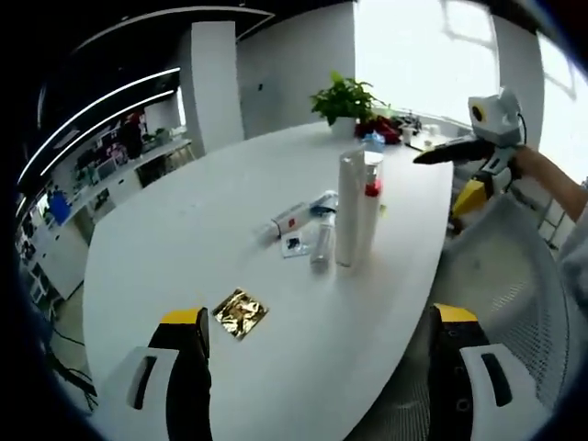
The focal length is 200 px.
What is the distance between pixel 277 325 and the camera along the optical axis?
22.9cm

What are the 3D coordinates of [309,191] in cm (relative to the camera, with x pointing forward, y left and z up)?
(50.4, 1.0, 9.1)

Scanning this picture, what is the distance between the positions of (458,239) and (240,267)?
0.398 metres

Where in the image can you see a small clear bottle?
[321,252]

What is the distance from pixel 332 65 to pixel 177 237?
2.543 meters

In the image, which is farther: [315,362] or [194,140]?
[194,140]

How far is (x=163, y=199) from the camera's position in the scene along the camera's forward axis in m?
0.556

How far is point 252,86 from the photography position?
241.5 cm

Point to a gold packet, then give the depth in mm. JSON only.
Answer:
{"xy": [239, 313], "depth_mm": 243}

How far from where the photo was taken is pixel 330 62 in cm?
178.1

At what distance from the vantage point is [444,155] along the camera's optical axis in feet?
0.788

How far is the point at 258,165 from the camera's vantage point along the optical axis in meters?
0.695

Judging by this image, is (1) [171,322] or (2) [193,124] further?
(2) [193,124]

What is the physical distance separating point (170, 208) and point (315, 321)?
56.0 cm

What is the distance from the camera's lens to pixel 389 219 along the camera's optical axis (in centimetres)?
39.5

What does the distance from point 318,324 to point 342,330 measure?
32 millimetres

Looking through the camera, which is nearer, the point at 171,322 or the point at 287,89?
the point at 171,322

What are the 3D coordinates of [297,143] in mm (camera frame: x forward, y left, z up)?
(927, 80, 420)

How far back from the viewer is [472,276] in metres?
0.219
